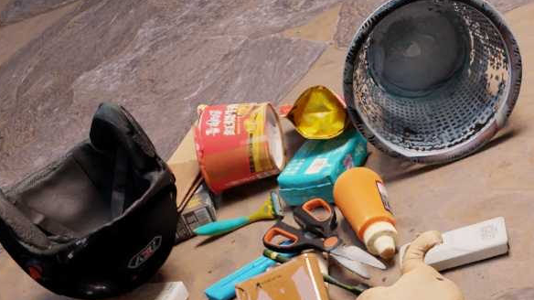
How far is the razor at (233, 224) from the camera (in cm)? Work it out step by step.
Opposite edges: (196, 234), (279, 194)
Real size parallel to the image plane ≈ 13.2 cm
Size in pixels = sqrt((279 - 196)^2 + (234 - 194)^2) = 92 px
Focal length ≈ 840 px
Distance from the camera = focal length * real size / size in pixels = 840 * 13.2 / 92 = 120.5 cm
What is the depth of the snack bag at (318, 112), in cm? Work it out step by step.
Opposite edges: (279, 113), (347, 113)
Real size parallel to the image plane ≈ 10.1 cm
Size in pixels = 347 - 279 = 68 px
Distance from the camera = focal length * real size / size in pixels = 840 * 10.1 / 68 = 124.8 cm
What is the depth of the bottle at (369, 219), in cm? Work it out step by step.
Opposite edges: (343, 172), (396, 252)
Real size parallel to the image plane ≈ 11.9 cm
Size in pixels = sqrt((396 - 343)^2 + (252 - 172)^2) = 96 px
Distance from the camera = focal length * real size / size in pixels = 840 * 11.9 / 96 = 104.1 cm
